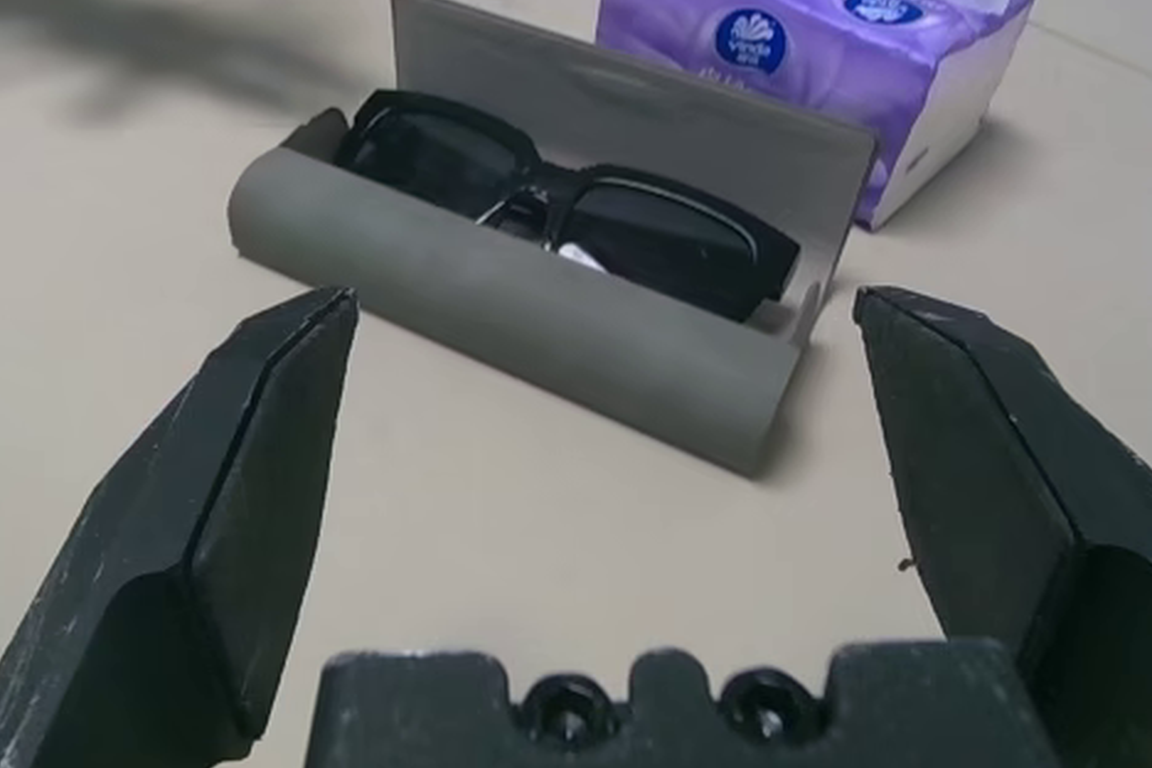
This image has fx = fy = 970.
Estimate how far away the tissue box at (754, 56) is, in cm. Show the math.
Real span: about 14.5 cm
Edges: (600, 16), (981, 117)
Span in pixels = sqrt((981 - 600)^2 + (117 - 16)^2) = 394 px
Depth = focal length * real span / span in pixels = 970 * 14.5 / 394 = 35.7 cm
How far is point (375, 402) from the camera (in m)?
0.238
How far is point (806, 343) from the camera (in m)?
0.263
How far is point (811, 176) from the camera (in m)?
0.273
